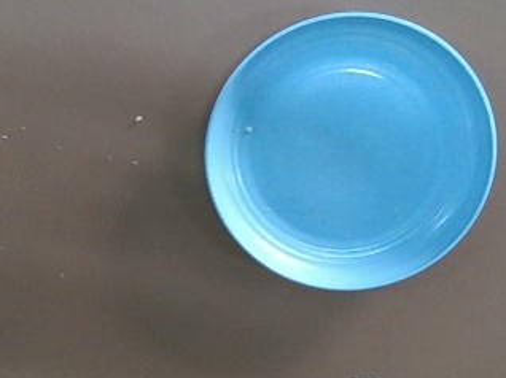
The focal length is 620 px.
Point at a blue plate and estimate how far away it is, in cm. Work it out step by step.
Location: (354, 129)
Edges: (206, 151), (495, 151)
Size in pixels = 495 - 206 = 289 px
Real size ≈ 19.7 cm
Distance = focal length * real size / size in pixels = 620 * 19.7 / 289 = 42.3 cm
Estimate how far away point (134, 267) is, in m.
0.48
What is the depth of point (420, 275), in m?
0.47
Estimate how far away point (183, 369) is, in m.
0.50
